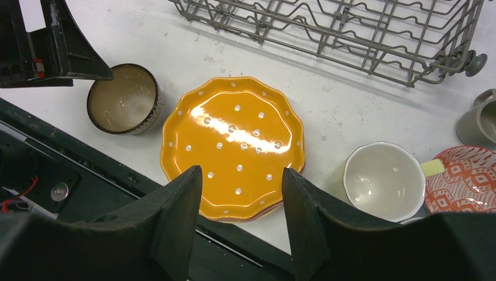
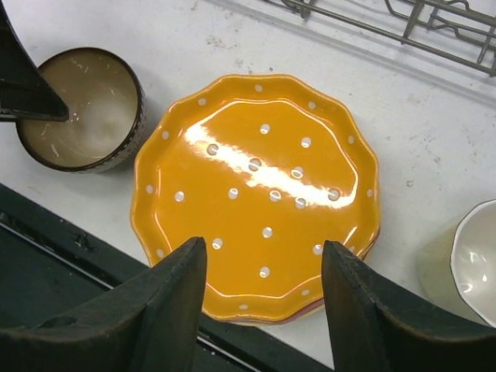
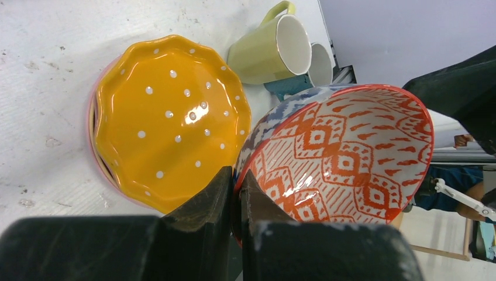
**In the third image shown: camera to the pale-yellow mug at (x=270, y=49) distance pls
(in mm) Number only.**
328

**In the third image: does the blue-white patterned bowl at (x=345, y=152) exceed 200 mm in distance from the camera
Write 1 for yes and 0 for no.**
0

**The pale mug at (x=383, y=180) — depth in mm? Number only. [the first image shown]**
300

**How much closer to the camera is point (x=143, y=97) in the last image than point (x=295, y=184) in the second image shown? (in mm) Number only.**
63

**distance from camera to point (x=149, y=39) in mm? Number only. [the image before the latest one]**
429

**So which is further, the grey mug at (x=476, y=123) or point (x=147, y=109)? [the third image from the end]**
point (x=147, y=109)

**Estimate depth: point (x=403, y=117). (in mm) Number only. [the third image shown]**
135

